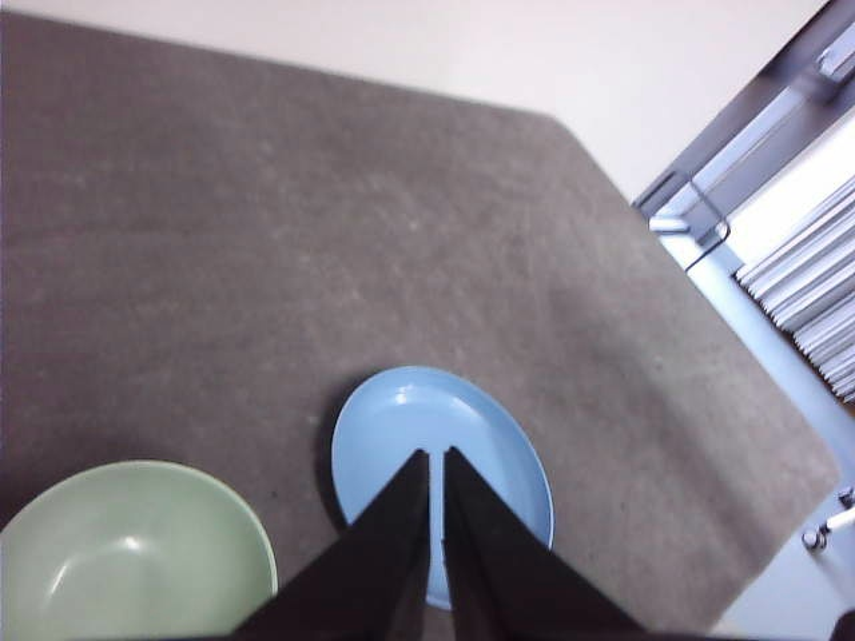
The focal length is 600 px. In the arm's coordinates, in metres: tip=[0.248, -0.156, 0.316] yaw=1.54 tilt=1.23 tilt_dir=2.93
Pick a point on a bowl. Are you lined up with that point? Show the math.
Bowl: pixel (135, 550)
Where the gripper would land if lowered vertically: below the picture
Offset right in the picture ≈ -0.049 m
Offset up in the picture ≈ 0.100 m
Picture right, in the arm's axes = (cos(yaw), sin(yaw)) = (cos(1.54), sin(1.54)) = (0.031, 1.000)
Picture up, in the arm's axes = (-sin(yaw), cos(yaw)) = (-1.000, 0.031)
Move = offset right × picture right + offset up × picture up = -0.049 × (0.031, 1.000) + 0.100 × (-1.000, 0.031) = (-0.102, -0.046) m
Goal = tip + move = (0.248, -0.156) + (-0.102, -0.046) = (0.146, -0.202) m
Length of the move = √((-0.102)² + (-0.046)²) = 0.112 m
Lined up (within 0.02 m)? 0.112 ≥ 0.02, so no
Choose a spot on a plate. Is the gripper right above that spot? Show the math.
Plate: pixel (402, 425)
Where the gripper would land if lowered vertically: below the picture
Offset right in the picture ≈ 0.112 m
Offset up in the picture ≈ 0.246 m
Picture right, in the arm's axes = (cos(yaw), sin(yaw)) = (cos(1.54), sin(1.54)) = (0.031, 1.000)
Picture up, in the arm's axes = (-sin(yaw), cos(yaw)) = (-1.000, 0.031)
Move = offset right × picture right + offset up × picture up = 0.112 × (0.031, 1.000) + 0.246 × (-1.000, 0.031) = (-0.243, 0.120) m
Goal = tip + move = (0.248, -0.156) + (-0.243, 0.120) = (0.005, -0.036) m
Length of the move = √((-0.243)² + 0.120²) = 0.271 m
Lined up (within 0.02 m)? 0.271 ≥ 0.02, so no
